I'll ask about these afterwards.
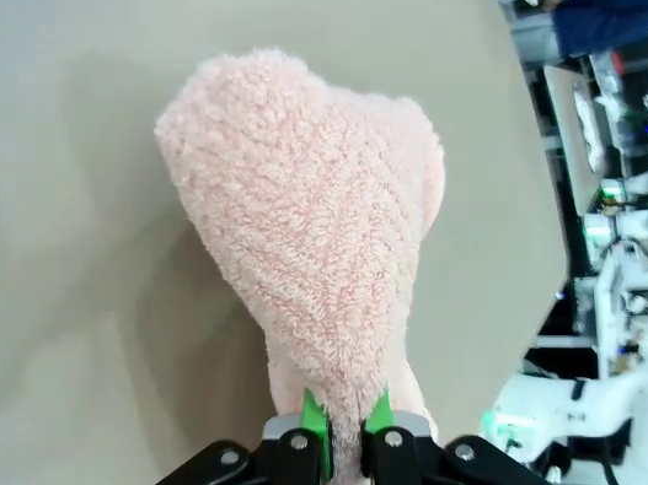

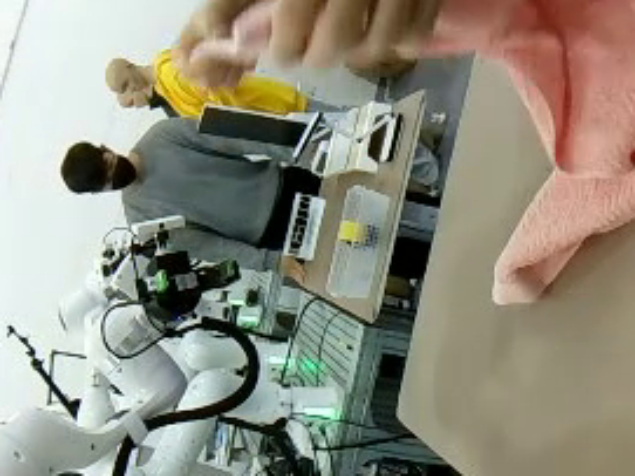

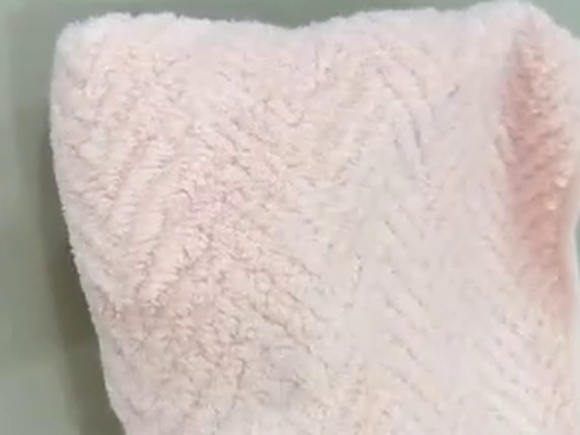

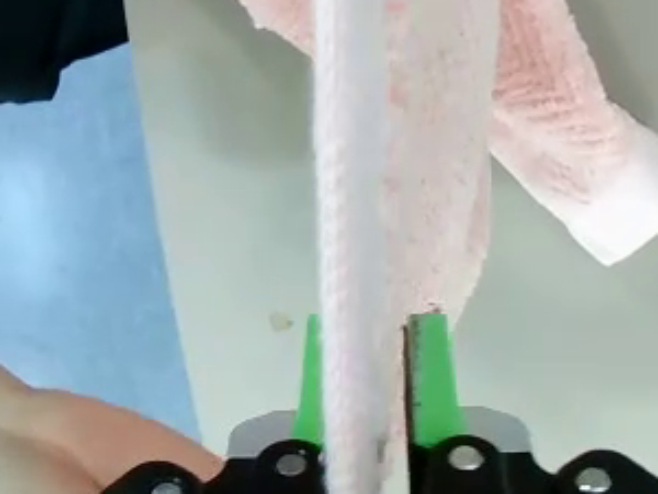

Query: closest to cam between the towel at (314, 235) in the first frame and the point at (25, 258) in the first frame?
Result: The towel at (314, 235) in the first frame
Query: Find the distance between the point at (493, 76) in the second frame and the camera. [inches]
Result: 46.1 inches
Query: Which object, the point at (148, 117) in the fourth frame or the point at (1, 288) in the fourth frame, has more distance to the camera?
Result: The point at (1, 288) in the fourth frame
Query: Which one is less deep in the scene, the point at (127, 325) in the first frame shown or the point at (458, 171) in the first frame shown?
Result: The point at (127, 325) in the first frame shown
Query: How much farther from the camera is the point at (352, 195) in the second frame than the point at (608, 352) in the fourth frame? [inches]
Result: 78.2 inches
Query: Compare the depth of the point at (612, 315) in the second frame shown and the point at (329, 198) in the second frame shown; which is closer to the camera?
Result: The point at (612, 315) in the second frame shown
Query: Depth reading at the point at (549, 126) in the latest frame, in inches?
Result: 16.2 inches
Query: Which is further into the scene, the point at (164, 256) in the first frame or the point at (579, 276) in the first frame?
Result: The point at (579, 276) in the first frame
